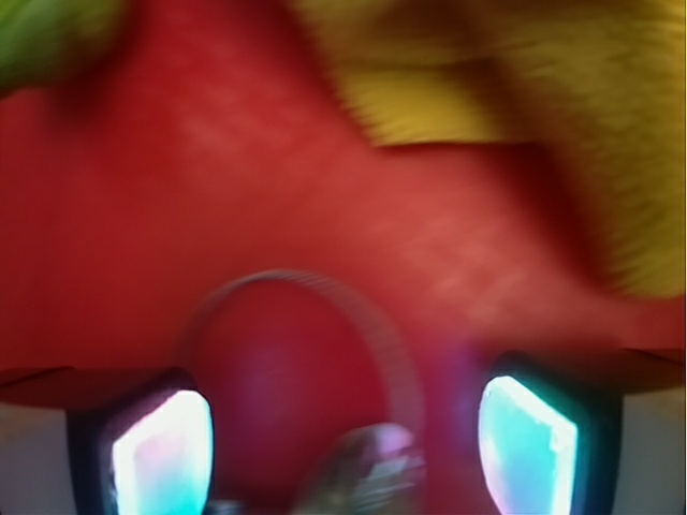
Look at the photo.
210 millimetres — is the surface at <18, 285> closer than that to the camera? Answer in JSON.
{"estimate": true}
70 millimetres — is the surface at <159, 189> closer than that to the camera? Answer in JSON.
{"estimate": false}
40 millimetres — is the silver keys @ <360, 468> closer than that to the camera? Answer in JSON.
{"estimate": false}
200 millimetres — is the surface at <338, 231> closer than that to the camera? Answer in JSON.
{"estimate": true}
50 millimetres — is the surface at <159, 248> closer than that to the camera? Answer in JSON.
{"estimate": false}
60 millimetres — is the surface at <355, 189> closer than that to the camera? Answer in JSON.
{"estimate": false}
